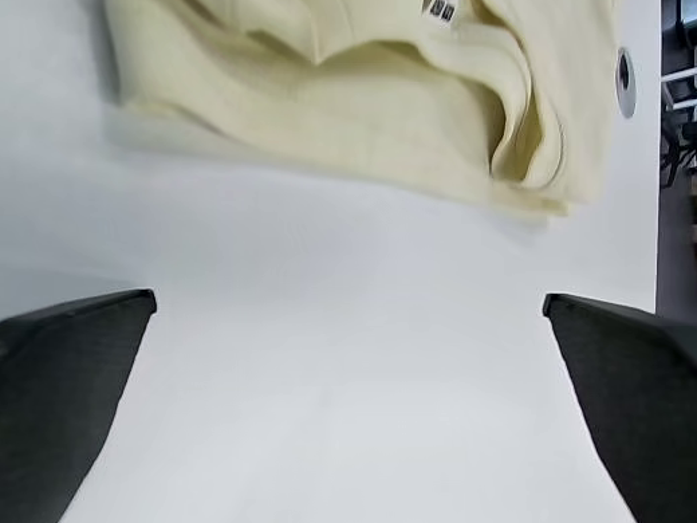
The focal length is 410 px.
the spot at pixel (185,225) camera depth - 10.8 cm.
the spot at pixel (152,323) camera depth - 10.5 cm.
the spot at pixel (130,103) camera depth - 10.0 cm.
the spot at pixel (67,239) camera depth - 9.2 cm.
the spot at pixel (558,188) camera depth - 24.2 cm.
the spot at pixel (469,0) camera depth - 18.1 cm.
